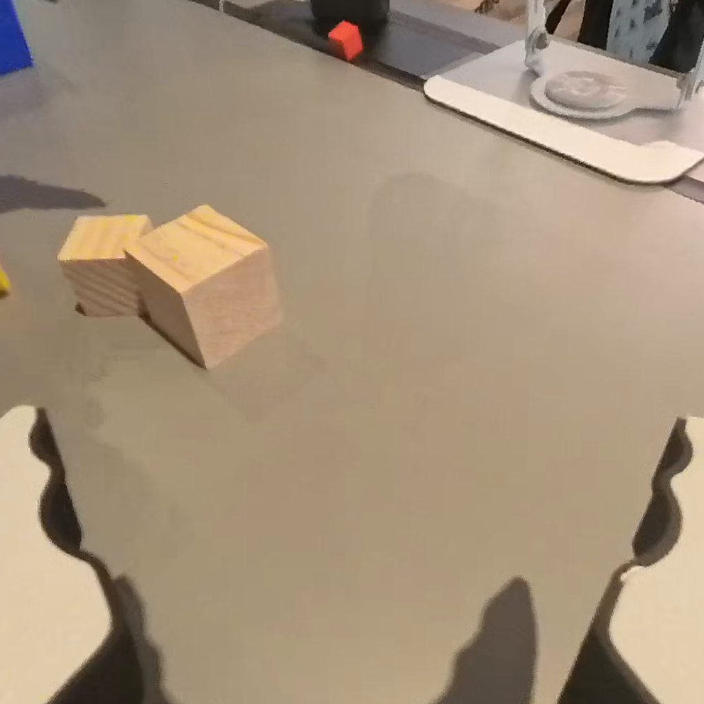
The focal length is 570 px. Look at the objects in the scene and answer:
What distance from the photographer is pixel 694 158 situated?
0.417 metres

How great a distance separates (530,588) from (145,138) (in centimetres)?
43.5

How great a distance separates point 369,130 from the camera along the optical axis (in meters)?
0.476

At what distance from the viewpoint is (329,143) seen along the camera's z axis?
18.16 inches

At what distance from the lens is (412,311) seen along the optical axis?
0.322 meters

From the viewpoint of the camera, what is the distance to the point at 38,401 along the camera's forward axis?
11.26 inches

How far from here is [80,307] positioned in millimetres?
336

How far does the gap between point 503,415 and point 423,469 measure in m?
0.050

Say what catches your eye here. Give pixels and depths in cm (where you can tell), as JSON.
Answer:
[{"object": "wide grey bench", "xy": [418, 263], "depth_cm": 35.3}, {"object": "dark cable channel", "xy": [418, 41]}, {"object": "monitor stand", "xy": [595, 115], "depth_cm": 46.1}]

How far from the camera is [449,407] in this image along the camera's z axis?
272 mm

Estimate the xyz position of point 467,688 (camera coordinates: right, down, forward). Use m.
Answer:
(0.040, 0.117, 0.183)

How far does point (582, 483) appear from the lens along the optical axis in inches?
9.41

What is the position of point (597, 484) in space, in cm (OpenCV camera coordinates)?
(10.6, 5.9, 23.8)
